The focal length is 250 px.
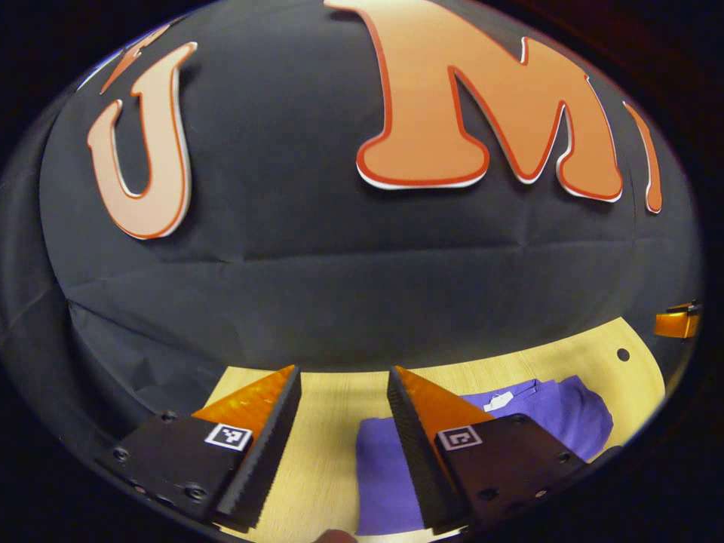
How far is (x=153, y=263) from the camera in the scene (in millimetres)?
260

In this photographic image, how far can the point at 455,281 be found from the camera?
274mm

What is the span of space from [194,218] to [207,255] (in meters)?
0.056

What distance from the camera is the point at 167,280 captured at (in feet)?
0.916

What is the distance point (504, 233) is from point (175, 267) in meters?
0.420

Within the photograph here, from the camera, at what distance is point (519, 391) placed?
0.350 metres

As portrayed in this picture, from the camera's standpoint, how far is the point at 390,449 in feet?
0.948

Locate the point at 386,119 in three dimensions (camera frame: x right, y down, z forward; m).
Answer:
(0.024, -0.144, 0.165)

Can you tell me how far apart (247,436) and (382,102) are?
0.254 meters

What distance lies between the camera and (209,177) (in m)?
0.193

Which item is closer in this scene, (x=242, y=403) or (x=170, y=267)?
(x=242, y=403)

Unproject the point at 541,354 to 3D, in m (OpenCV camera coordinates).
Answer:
(0.430, 0.213, 0.423)

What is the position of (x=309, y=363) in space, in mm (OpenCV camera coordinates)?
(-93, 188, 401)

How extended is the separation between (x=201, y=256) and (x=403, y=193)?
0.249m

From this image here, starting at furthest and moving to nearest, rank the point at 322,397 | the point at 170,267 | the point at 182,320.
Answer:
1. the point at 322,397
2. the point at 182,320
3. the point at 170,267

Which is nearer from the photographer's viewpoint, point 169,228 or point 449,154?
point 449,154

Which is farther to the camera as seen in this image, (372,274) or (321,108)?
(372,274)

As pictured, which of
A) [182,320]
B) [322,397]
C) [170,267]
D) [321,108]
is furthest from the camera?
[322,397]

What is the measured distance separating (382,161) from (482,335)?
33.4 cm

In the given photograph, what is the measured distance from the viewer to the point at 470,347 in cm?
37.8

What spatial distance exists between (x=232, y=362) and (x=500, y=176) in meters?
0.558

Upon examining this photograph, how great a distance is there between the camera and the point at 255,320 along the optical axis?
32.3cm

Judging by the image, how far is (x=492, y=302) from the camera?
0.300 m
